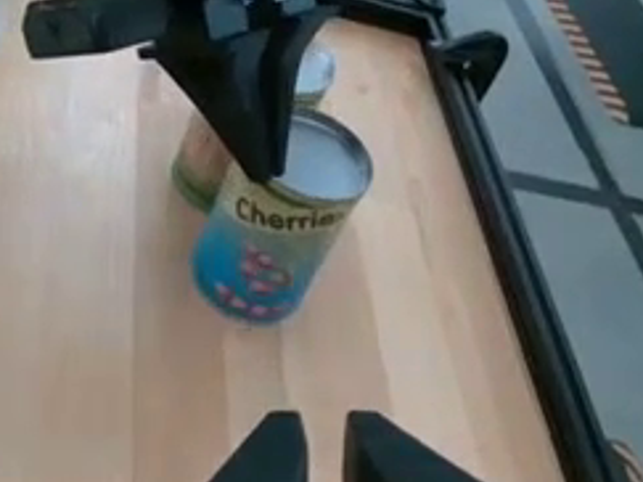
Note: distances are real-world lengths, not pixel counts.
So how far is pixel column 112, row 382 from pixel column 205, row 51? A rough figure will do. Approximately 16 centimetres.
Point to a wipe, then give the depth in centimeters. I'd need a view that shows the wipe, and this one doesn't.
Estimate, in the real 3D scene, the distance from the blue-labelled can seen at column 284, row 231 to pixel column 512, row 154. A rough figure will do. approx 208 centimetres
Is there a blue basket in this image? No
For the log: distance between pixel column 620, row 139 and pixel column 133, row 459? A rough figure will do. 260 centimetres or so.
